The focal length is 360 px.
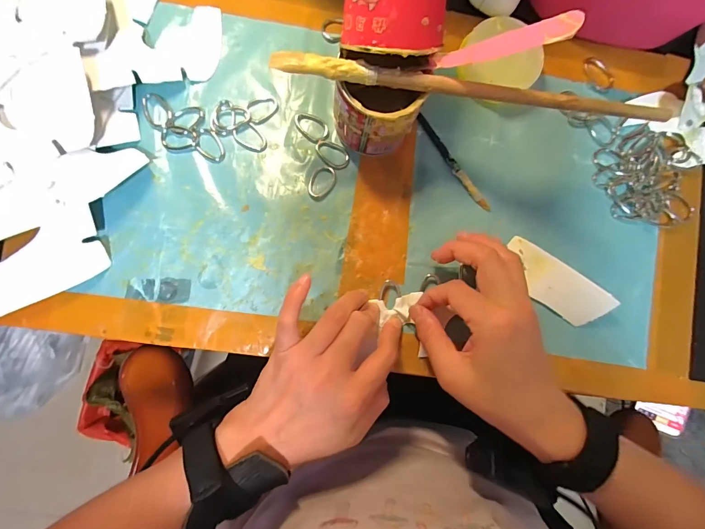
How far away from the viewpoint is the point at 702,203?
332mm

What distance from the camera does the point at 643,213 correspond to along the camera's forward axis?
1.046 ft

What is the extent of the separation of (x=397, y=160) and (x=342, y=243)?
0.085 m

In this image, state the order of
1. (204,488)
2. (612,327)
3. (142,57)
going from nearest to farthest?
1. (204,488)
2. (142,57)
3. (612,327)

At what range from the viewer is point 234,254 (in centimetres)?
29.5

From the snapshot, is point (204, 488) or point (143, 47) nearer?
point (204, 488)

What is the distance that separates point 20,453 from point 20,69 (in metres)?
1.197

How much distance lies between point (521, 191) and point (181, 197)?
28.6 cm

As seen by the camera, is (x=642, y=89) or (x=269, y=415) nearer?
(x=269, y=415)

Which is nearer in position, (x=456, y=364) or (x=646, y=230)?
(x=456, y=364)

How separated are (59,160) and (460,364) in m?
0.313

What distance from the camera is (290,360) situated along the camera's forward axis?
0.247 meters

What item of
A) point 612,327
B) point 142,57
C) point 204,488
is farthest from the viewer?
point 612,327

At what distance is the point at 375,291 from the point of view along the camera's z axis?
0.990ft

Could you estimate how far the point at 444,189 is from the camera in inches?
12.22

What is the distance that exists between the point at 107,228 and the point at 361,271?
0.203 m

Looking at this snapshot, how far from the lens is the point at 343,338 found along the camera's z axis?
0.809 feet

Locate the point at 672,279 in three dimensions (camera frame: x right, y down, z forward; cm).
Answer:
(28.8, 1.4, 32.0)

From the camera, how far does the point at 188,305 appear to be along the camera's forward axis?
0.290 meters

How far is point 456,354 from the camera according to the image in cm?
24.9

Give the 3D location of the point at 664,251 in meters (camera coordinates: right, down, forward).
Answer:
(0.282, -0.012, 0.321)

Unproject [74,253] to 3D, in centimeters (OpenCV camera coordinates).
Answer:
(-20.7, -0.8, 27.3)

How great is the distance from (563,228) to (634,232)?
70 millimetres
